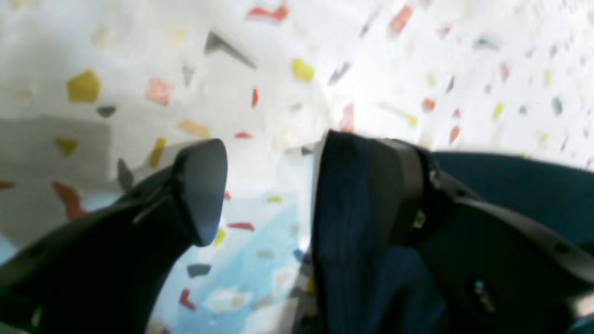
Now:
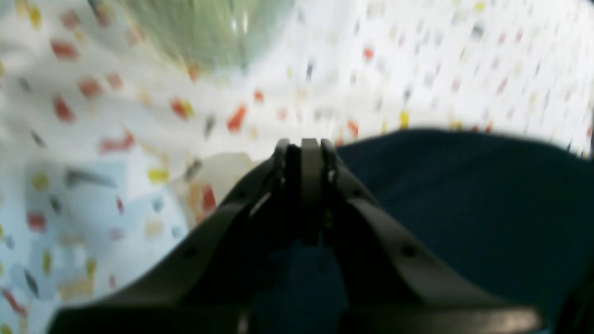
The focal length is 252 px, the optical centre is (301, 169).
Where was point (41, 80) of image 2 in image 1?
out of view
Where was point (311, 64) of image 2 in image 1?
out of view
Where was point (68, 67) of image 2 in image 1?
out of view
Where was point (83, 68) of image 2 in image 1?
out of view
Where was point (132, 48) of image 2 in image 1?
out of view
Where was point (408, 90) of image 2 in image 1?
[554, 49]
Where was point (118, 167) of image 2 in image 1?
[252, 47]
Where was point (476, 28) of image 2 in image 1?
out of view
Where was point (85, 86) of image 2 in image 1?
out of view
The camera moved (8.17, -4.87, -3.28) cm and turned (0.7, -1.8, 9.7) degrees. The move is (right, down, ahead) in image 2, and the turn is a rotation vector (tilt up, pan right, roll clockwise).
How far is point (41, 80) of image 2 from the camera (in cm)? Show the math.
In image 1: out of view, so can't triangulate
Depth ≈ 13.5 cm
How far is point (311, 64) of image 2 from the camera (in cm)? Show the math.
In image 1: out of view, so can't triangulate
Depth ≈ 17.9 cm
